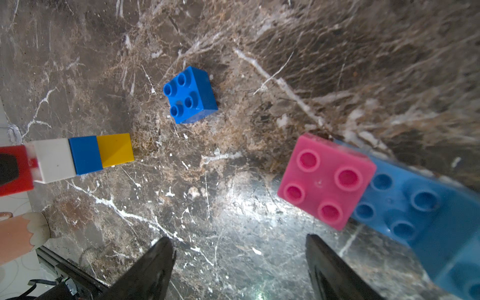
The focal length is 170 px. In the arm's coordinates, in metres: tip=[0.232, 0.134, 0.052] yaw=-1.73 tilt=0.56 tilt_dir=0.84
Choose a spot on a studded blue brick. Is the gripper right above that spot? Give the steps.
Studded blue brick: pixel (189, 92)
Spot straight below the gripper: (266, 208)
Offset right in the picture ≈ -0.056 m
Offset up in the picture ≈ 0.084 m
Picture right, in the arm's axes = (cos(yaw), sin(yaw)) = (cos(-1.73), sin(-1.73)) = (-0.159, -0.987)
Picture up, in the arm's axes = (-sin(yaw), cos(yaw)) = (0.987, -0.159)
Move = offset right * picture right + offset up * picture up = -0.056 * (-0.159, -0.987) + 0.084 * (0.987, -0.159) = (0.092, 0.042) m
New position = tip + move = (0.232, 0.134) + (0.092, 0.042) = (0.324, 0.176) m
Length of the move = sqrt(0.092^2 + 0.042^2) = 0.101 m
Lined up (within 0.02 m)? 0.101 >= 0.02, so no
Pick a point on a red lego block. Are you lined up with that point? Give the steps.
Red lego block: pixel (329, 173)
Spot straight below the gripper: (266, 208)
Offset right in the picture ≈ 0.041 m
Offset up in the picture ≈ 0.044 m
Picture right, in the arm's axes = (cos(yaw), sin(yaw)) = (cos(-1.73), sin(-1.73)) = (-0.159, -0.987)
Picture up, in the arm's axes = (-sin(yaw), cos(yaw)) = (0.987, -0.159)
Move = offset right * picture right + offset up * picture up = 0.041 * (-0.159, -0.987) + 0.044 * (0.987, -0.159) = (0.037, -0.047) m
New position = tip + move = (0.232, 0.134) + (0.037, -0.047) = (0.269, 0.087) m
Length of the move = sqrt(0.037^2 + (-0.047)^2) = 0.060 m
Lined up (within 0.02 m)? 0.060 >= 0.02, so no
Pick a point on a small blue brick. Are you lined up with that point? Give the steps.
Small blue brick: pixel (84, 146)
Spot straight below the gripper: (266, 208)
Offset right in the picture ≈ -0.159 m
Offset up in the picture ≈ 0.041 m
Picture right, in the arm's axes = (cos(yaw), sin(yaw)) = (cos(-1.73), sin(-1.73)) = (-0.159, -0.987)
Picture up, in the arm's axes = (-sin(yaw), cos(yaw)) = (0.987, -0.159)
Move = offset right * picture right + offset up * picture up = -0.159 * (-0.159, -0.987) + 0.041 * (0.987, -0.159) = (0.066, 0.150) m
New position = tip + move = (0.232, 0.134) + (0.066, 0.150) = (0.298, 0.284) m
Length of the move = sqrt(0.066^2 + 0.150^2) = 0.164 m
Lined up (within 0.02 m)? 0.164 >= 0.02, so no
